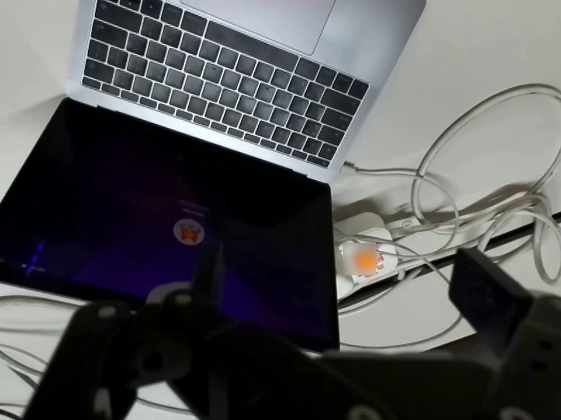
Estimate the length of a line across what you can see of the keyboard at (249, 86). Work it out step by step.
Physical span ≈ 27.4 cm
Edge pixels: (90, 32), (351, 121)
Apparent span = √((351 − 90)² + (121 − 32)²) = 276 px
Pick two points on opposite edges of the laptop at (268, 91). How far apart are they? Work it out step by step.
Physical span ≈ 31.9 cm
Edge pixels: (66, 91), (380, 91)
Apparent span = 380 − 66 = 314 px
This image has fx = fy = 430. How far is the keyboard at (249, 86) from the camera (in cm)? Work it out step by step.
Depth = focal length × physical span / apparent span = 430 × 27.4 / 276 = 42.7 cm
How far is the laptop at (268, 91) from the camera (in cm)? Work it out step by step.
Depth = focal length × physical span / apparent span = 430 × 31.9 / 314 = 43.7 cm
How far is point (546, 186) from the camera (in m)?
0.536
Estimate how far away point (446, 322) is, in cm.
65.2
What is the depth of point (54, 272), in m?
0.324
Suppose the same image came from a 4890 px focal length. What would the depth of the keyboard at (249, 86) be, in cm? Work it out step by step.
Depth = focal length × physical span / apparent span = 4890 × 27.4 / 276 = 485.5 cm
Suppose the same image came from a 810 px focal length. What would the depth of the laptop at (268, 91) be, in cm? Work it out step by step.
Depth = focal length × physical span / apparent span = 810 × 31.9 / 314 = 82.3 cm
